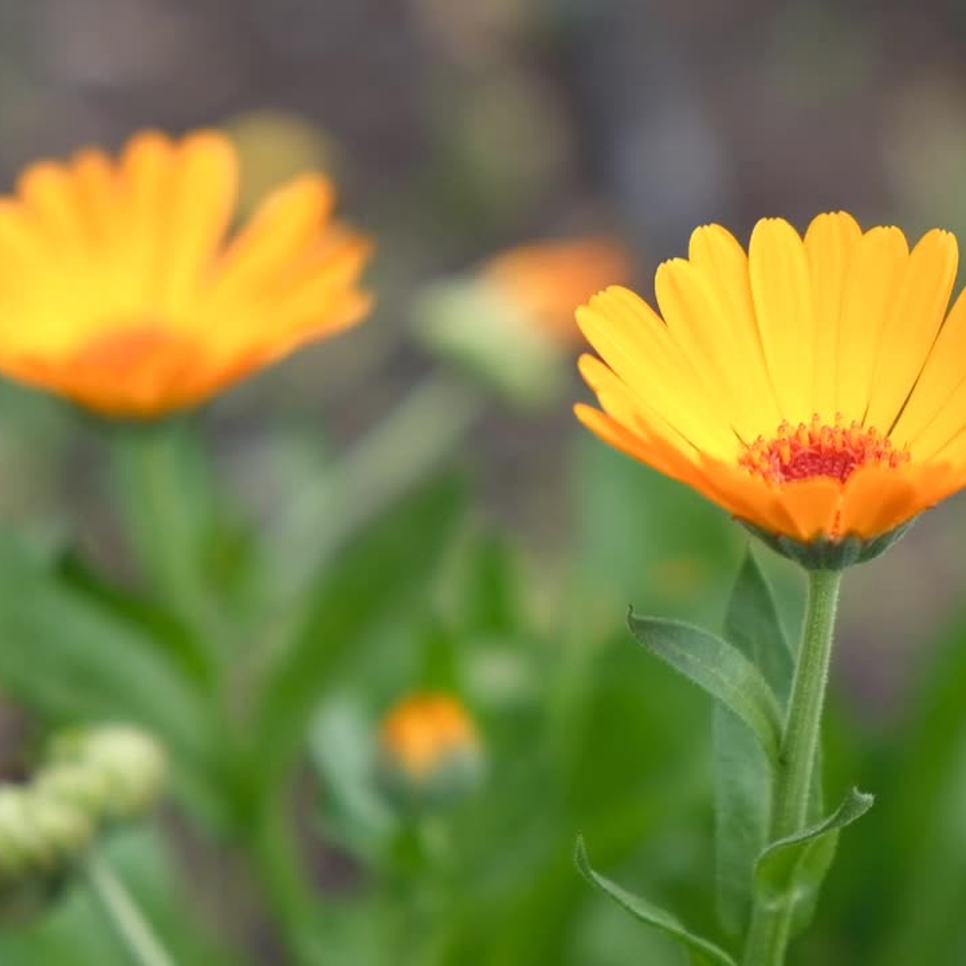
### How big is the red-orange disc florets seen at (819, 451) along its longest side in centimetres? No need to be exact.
2 centimetres

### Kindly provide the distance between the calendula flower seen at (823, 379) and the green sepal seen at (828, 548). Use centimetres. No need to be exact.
3 centimetres

